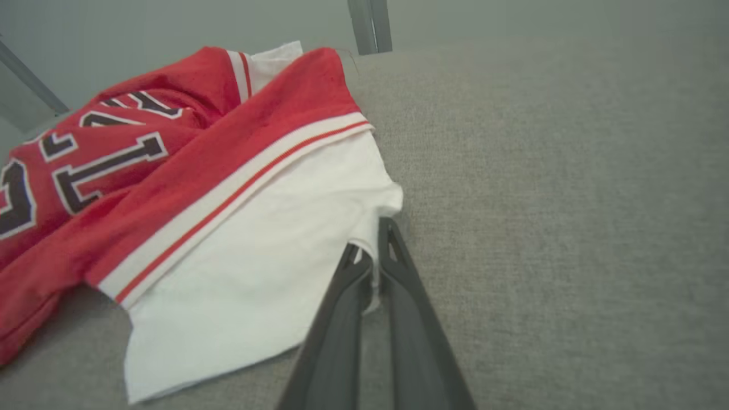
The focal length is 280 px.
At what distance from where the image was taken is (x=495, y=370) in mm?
94

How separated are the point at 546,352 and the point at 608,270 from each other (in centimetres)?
4.2

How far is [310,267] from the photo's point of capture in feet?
0.42

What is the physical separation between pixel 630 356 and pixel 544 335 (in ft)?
0.09

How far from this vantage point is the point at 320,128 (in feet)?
0.54

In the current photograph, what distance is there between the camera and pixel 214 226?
0.15m

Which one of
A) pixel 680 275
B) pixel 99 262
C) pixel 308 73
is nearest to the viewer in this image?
pixel 680 275

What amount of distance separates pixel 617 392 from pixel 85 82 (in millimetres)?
1171

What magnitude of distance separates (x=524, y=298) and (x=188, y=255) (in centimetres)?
15.4

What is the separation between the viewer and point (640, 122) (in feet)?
0.49

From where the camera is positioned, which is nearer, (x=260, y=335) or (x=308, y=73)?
(x=260, y=335)

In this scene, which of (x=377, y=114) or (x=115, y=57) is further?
(x=115, y=57)

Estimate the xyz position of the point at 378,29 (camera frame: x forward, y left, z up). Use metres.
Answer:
(0.561, -0.025, 0.349)

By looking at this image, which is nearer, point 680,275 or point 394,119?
point 680,275

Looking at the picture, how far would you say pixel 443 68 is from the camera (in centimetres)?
23.1

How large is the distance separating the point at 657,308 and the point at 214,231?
0.625 feet

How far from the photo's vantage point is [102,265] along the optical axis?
0.13m

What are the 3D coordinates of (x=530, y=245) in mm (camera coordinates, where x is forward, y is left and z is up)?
(117, -69, -18)

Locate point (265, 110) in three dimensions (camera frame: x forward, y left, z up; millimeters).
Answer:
(166, 60, 55)

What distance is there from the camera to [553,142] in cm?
15.1

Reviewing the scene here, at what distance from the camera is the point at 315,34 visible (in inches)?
22.53

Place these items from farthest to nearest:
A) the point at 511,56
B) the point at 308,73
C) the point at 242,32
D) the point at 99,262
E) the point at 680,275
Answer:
the point at 242,32, the point at 511,56, the point at 308,73, the point at 99,262, the point at 680,275

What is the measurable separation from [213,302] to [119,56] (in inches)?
34.42
